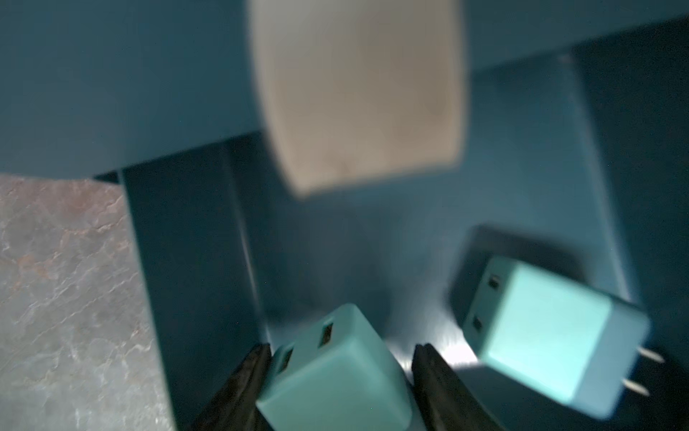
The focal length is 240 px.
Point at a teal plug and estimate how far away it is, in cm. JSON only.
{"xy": [546, 329], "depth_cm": 8.9}
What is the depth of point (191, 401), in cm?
8.6
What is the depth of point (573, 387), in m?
0.09
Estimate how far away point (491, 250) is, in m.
0.12
